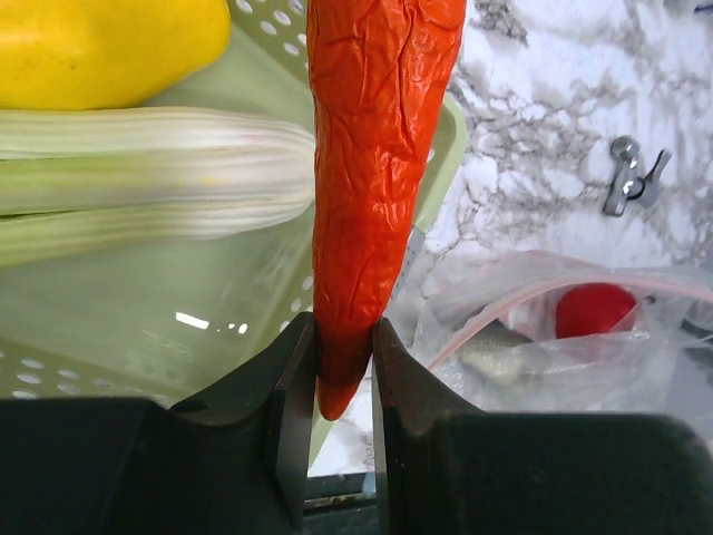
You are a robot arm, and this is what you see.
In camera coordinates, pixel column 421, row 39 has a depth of 93 millimeters.
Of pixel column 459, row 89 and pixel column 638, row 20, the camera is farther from pixel column 638, row 20.
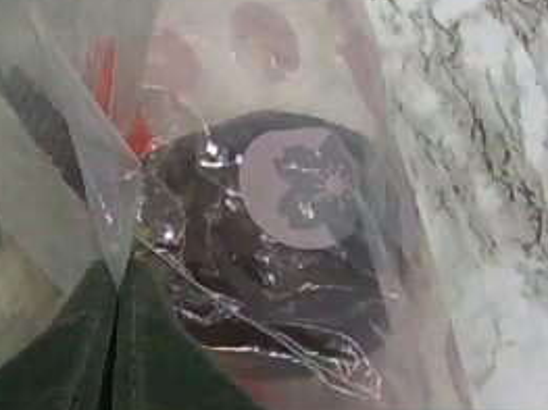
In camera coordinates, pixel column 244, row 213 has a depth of 160 millimeters.
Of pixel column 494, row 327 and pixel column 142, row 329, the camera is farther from pixel column 494, row 327.
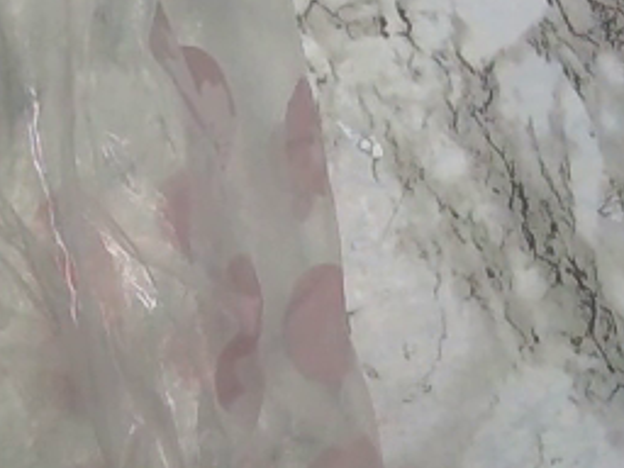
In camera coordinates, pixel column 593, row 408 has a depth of 259 millimeters.
